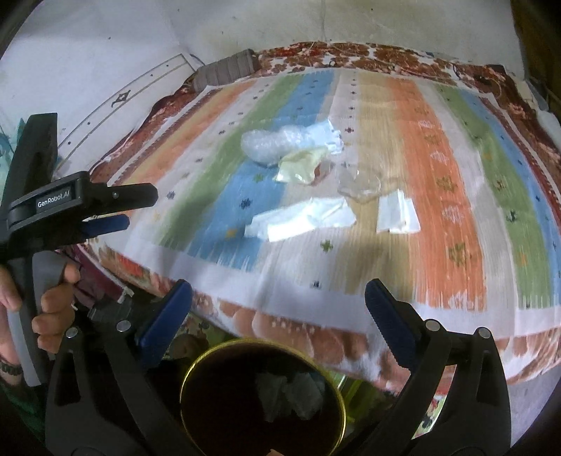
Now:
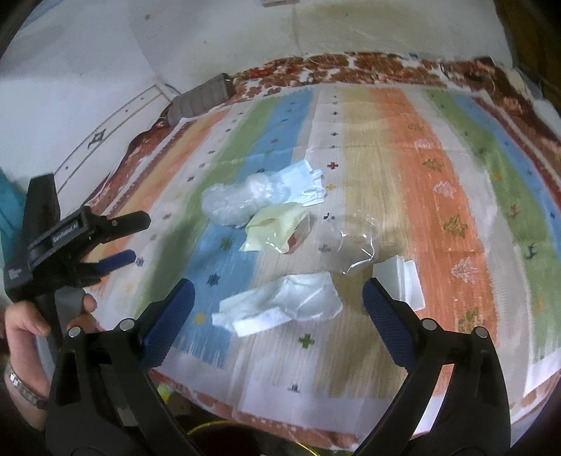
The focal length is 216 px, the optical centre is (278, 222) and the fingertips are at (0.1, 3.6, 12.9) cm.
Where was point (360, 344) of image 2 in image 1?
[369, 253]
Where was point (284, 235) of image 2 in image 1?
[312, 165]
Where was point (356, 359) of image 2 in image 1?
[367, 263]
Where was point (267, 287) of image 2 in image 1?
[295, 206]
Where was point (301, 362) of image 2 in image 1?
[322, 263]
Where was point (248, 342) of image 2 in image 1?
[277, 246]
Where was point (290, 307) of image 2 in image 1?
[314, 219]
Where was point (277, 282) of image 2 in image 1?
[303, 203]
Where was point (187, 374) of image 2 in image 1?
[213, 283]
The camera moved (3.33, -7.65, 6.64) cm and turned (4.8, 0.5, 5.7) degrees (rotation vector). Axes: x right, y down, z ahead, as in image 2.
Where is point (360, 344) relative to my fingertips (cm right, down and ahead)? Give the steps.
Same point in image 1: (369, 253)
Lens distortion: too large to triangulate
Estimated depth ≈ 17.9 cm
Right of the camera ≈ 8.2 cm
Down from the camera ≈ 12.2 cm
Offset = (right, down, depth) - fingertips = (8.2, 12.2, 17.9) - (0.1, 3.6, 12.9) = (8.1, 8.6, 5.0) cm
If I closed now, would that point be between the fingertips? no
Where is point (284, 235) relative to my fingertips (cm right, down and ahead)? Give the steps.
Same point in image 1: (312, 165)
Lens distortion: small
Corrected for the turn = (312, 165) rotated by (-4.8, -0.5, -5.7) degrees = (305, 181)
Parallax in y = 181 - 235 = -54 px
Pixels from centre = 181 - 222 = -41 px
Depth = (focal length * move down - pixels from centre * move ahead) / parallax = (216 * (-7.65) - (-41) * 6.64) / (-54) = (-1652.4 - (-272.24)) / (-54) = -1380.16 / (-54) = 25.6 cm
Right of the camera = (x - centre x) * depth / focal length = (284 - 278) * 25.6 / 216 = 0.7 cm
Down from the camera = (y - centre y) * depth / focal length = (235 - 222) * 25.6 / 216 = 1.5 cm
Offset = (right, down, depth) - fingertips = (0.7, 1.5, 25.6) - (0.1, 3.6, 12.9) = (0.6, -2.1, 12.7) cm
If I closed now, would that point be between the fingertips? no
